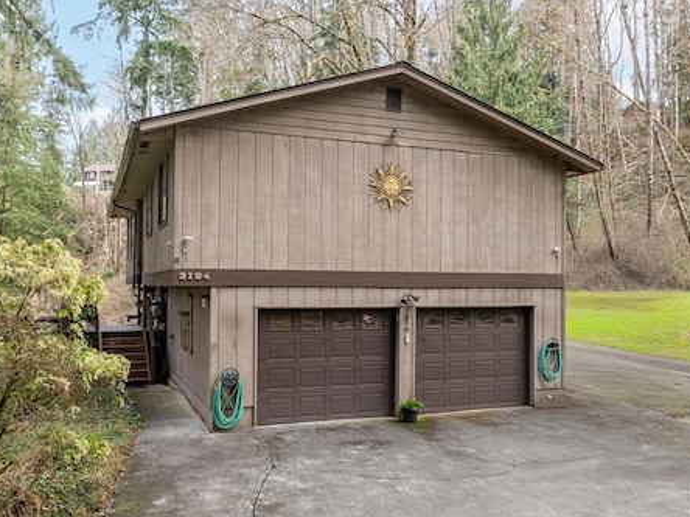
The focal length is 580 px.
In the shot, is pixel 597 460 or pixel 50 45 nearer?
pixel 597 460

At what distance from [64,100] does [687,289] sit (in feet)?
82.2

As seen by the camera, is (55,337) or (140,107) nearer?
(55,337)

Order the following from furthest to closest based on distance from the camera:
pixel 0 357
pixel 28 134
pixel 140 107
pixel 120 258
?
1. pixel 120 258
2. pixel 140 107
3. pixel 28 134
4. pixel 0 357

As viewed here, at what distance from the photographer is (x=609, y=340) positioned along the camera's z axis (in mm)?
19176

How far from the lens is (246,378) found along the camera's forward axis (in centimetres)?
893

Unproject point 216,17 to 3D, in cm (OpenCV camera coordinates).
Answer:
(-442, -838, 2103)

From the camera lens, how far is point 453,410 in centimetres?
999

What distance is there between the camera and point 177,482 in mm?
6527

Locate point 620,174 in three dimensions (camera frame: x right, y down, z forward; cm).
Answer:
(1625, -493, 3320)

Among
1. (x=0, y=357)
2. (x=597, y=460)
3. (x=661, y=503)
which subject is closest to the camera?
(x=0, y=357)

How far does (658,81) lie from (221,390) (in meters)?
32.6

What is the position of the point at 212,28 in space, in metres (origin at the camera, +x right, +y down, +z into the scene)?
(-5.07, -8.85, 23.25)

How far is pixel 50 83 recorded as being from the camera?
15.4 metres

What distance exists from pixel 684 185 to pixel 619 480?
3045 cm

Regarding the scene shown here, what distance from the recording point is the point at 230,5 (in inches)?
766

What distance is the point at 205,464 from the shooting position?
280 inches

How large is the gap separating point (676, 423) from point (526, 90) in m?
17.6

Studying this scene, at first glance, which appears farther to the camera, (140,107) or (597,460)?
(140,107)

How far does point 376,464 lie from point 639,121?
1374 inches

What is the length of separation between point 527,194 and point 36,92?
20787 mm

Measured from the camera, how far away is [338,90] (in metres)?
9.52

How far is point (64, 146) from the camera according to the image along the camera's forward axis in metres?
30.2
